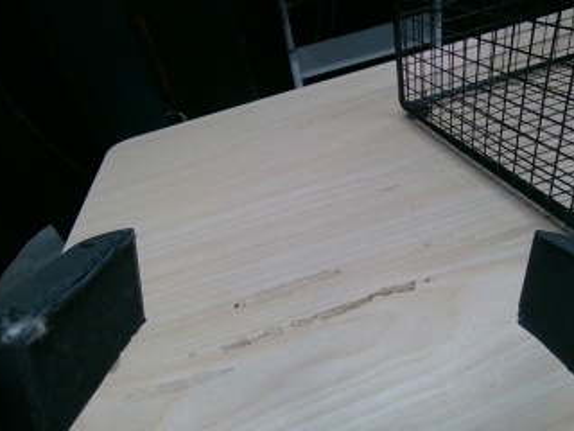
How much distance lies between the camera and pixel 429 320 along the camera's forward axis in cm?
16.9

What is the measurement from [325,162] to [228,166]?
9.1 cm

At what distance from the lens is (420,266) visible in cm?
19.5

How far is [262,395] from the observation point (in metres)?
0.159

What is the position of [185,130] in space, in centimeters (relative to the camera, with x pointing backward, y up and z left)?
(-44.7, 9.7, 11.5)

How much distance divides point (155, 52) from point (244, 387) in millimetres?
1574

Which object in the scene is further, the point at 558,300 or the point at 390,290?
the point at 390,290

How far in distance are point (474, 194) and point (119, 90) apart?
1454mm

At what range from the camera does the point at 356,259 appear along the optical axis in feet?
0.695

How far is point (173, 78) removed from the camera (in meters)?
1.556

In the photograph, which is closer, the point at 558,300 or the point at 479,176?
the point at 558,300

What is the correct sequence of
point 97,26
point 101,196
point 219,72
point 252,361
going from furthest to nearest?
point 219,72 > point 97,26 > point 101,196 > point 252,361

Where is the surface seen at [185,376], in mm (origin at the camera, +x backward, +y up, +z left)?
(-177, -73, 46)

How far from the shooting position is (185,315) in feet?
0.686

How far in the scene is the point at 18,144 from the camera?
1218 millimetres

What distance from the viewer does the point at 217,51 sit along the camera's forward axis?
1.543 metres

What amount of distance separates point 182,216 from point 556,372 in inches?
9.58

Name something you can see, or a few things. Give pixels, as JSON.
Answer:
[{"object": "basket", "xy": [544, 99]}]
